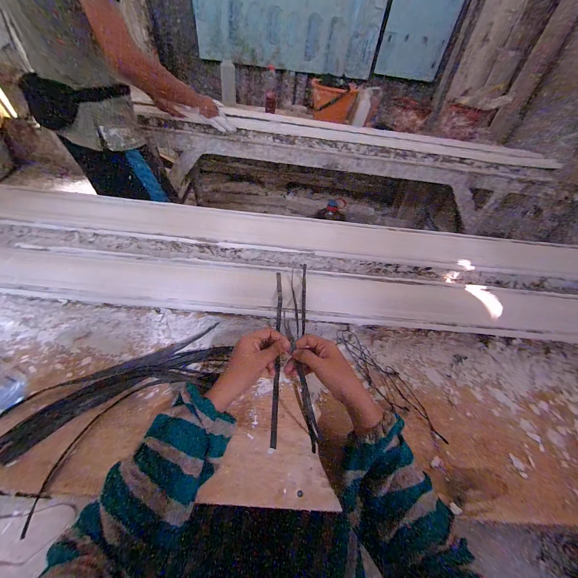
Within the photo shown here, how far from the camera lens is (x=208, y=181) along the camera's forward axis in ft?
7.33

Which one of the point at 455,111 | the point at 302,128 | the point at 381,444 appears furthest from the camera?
the point at 455,111

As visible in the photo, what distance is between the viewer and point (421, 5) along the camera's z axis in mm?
1598

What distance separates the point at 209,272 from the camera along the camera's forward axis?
0.55 metres

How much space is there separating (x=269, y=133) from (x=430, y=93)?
1.48 m

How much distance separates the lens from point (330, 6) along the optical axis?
5.015 ft

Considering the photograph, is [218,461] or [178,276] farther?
[178,276]

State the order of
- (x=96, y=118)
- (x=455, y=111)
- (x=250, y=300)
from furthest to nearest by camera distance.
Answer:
1. (x=455, y=111)
2. (x=96, y=118)
3. (x=250, y=300)

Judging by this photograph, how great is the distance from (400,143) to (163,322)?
132.1 cm

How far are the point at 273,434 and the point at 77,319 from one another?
42.9 centimetres

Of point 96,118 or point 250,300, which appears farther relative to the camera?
point 96,118

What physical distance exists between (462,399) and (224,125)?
1.23m

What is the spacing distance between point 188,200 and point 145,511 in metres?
2.17

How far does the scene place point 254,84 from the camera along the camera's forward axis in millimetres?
1873

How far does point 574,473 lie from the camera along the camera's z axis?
400 millimetres

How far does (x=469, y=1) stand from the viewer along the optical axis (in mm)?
1572

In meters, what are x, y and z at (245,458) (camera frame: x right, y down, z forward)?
(-0.063, 0.243, 0.360)

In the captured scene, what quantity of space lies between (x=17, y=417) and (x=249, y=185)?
231.8 centimetres

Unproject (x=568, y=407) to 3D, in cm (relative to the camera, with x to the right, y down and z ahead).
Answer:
(51.9, 22.1, 46.6)

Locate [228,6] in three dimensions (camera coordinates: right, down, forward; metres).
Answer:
(-0.374, -1.754, 1.558)

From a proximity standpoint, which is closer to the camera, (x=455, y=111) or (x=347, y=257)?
(x=347, y=257)

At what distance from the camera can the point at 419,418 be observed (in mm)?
424

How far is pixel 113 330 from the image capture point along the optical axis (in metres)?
0.47
